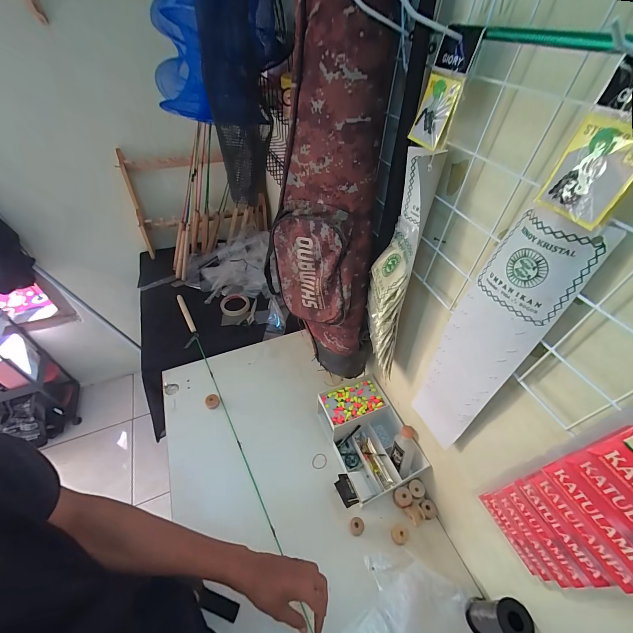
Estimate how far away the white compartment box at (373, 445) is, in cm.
65.8
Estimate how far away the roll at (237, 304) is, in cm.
98.9
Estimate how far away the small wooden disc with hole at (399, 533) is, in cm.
56.8
